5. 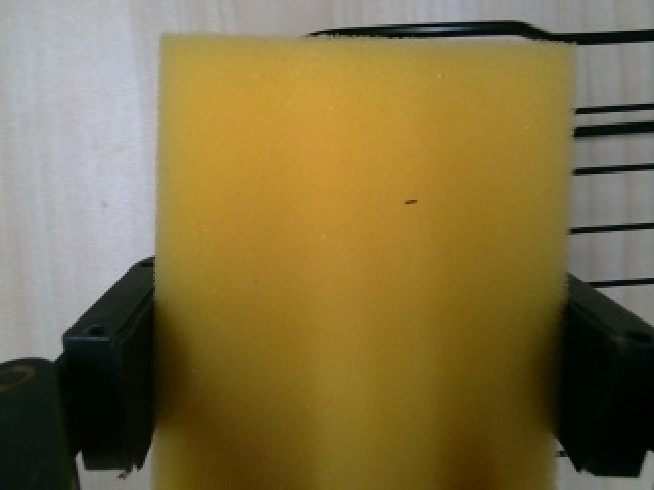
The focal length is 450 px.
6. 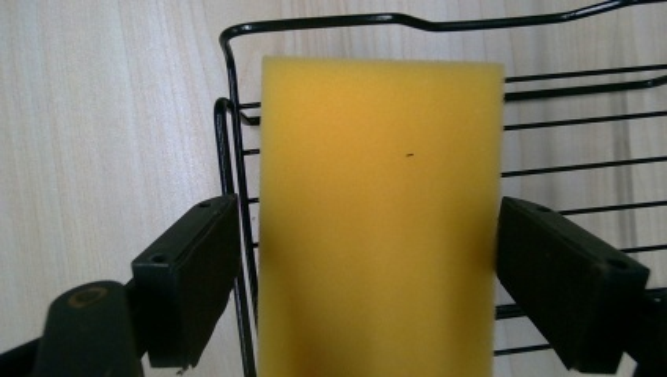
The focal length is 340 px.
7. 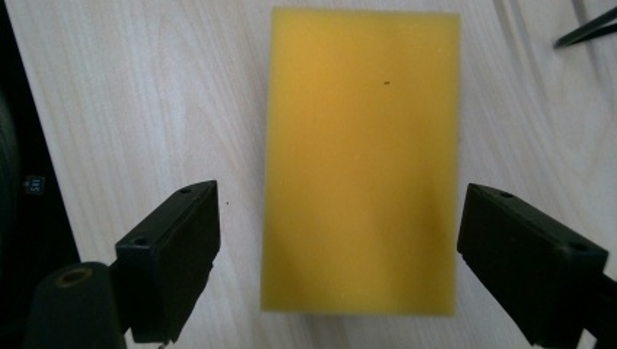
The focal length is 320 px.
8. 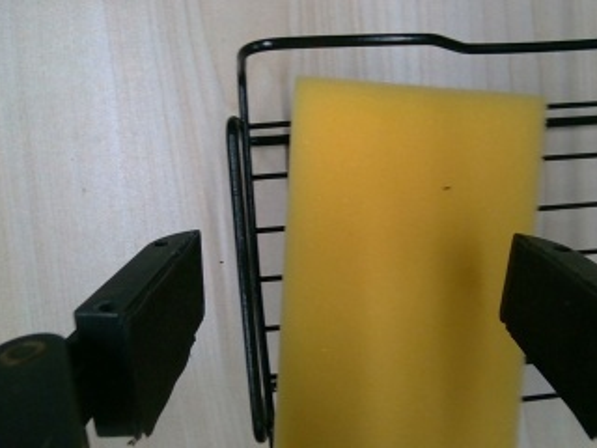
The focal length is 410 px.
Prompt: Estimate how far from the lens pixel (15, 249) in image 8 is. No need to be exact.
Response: 17 centimetres

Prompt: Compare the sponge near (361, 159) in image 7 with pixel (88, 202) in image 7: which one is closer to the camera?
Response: the sponge near (361, 159) in image 7

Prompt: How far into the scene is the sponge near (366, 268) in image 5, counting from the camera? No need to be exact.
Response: 7 centimetres

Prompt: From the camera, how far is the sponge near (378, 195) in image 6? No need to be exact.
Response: 10 centimetres

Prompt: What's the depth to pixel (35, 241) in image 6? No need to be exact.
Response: 16 centimetres

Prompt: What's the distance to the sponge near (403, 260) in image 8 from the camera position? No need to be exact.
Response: 11 centimetres

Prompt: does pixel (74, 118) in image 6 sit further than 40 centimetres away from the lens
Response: nope

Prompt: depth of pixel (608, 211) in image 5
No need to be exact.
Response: 18 centimetres

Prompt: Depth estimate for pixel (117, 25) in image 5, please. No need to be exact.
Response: 16 centimetres

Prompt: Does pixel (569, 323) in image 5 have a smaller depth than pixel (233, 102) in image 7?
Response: yep

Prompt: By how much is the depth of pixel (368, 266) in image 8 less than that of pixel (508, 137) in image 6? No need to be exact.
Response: 6 centimetres

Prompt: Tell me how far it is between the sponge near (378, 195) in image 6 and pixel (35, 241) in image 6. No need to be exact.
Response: 17 centimetres

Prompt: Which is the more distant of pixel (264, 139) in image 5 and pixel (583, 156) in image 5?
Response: pixel (583, 156) in image 5

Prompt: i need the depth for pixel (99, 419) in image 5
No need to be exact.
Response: 6 centimetres

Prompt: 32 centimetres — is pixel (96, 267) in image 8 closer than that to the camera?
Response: yep

